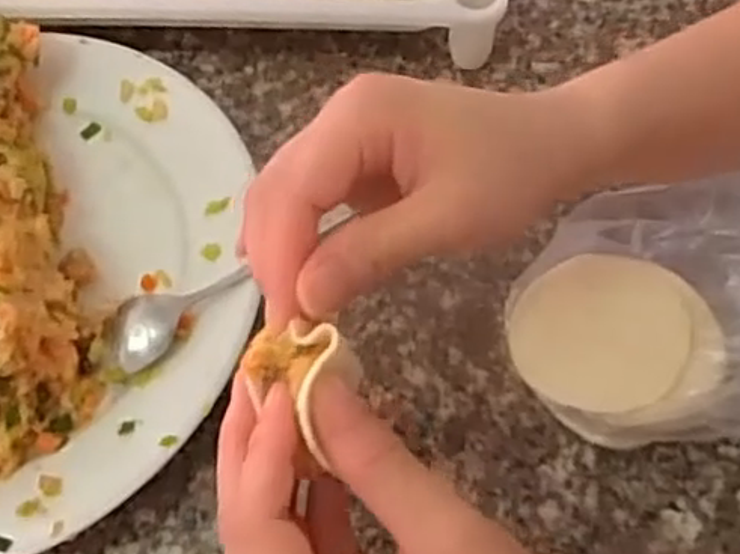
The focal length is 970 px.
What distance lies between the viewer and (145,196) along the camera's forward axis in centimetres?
42.4

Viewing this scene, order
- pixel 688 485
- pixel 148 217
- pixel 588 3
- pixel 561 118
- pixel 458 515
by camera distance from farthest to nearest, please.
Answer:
pixel 588 3
pixel 148 217
pixel 688 485
pixel 561 118
pixel 458 515

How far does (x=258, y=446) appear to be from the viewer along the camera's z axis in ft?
0.912

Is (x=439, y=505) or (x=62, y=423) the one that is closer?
(x=439, y=505)

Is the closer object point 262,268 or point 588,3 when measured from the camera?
point 262,268

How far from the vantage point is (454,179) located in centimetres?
29.6

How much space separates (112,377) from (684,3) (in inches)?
12.90

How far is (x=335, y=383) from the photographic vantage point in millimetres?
281

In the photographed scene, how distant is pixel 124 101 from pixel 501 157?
212 mm

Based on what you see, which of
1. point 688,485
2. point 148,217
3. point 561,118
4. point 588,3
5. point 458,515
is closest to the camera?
point 458,515

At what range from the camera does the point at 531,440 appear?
382 mm

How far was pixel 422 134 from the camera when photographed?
29.2 cm

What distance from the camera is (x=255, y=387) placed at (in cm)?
29.0

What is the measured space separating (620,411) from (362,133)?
5.60 inches

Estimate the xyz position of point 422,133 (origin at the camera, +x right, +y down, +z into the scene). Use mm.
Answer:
(16, -44, 292)

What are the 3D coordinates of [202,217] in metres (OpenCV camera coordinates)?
(-0.073, -0.027, 0.414)

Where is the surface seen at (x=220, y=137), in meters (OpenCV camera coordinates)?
(-0.068, -0.064, 0.430)

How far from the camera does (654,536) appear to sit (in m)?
0.365

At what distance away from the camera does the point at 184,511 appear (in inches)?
14.70

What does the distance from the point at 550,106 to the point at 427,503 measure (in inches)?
5.18

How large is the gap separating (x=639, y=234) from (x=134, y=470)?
0.723ft

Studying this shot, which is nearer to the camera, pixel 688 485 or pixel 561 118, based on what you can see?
pixel 561 118

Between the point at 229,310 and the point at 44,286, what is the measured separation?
0.071m
